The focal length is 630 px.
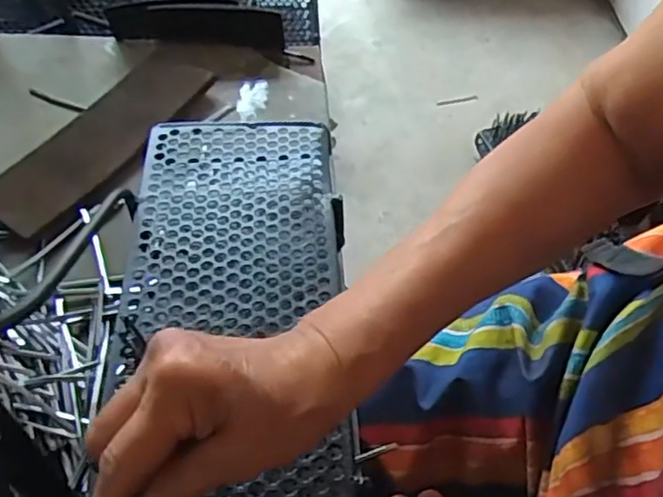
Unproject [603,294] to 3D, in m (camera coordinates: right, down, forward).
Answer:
(0.199, 0.033, 0.445)

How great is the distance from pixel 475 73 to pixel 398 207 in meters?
0.469

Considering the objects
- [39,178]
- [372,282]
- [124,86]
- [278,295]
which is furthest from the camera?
[124,86]

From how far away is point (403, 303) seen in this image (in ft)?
1.011

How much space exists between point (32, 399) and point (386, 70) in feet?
4.098

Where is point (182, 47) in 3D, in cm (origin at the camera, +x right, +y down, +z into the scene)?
(-16.8, -22.9, 73.4)

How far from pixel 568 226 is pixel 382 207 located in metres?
0.921

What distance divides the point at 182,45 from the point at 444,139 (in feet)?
2.541

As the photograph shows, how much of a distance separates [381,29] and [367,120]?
0.348 metres

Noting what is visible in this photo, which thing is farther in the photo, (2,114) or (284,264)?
(2,114)

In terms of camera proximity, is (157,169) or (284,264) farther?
(157,169)

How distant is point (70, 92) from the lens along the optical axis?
0.680 m

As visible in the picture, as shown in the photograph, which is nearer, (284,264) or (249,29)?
(284,264)

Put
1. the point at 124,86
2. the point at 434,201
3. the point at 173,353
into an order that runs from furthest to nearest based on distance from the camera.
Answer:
1. the point at 434,201
2. the point at 124,86
3. the point at 173,353

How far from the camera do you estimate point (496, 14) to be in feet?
5.386

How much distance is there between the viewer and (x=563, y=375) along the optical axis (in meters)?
0.444

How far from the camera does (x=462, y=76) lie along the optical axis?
149.7 cm

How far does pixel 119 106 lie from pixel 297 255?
12.64 inches

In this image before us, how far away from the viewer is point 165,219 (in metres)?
0.471

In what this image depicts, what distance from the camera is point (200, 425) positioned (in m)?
0.269

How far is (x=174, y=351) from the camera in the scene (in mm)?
271

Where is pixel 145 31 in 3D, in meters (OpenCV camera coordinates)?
(-0.206, -0.242, 0.724)

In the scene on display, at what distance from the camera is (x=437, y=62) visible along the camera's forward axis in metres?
1.543
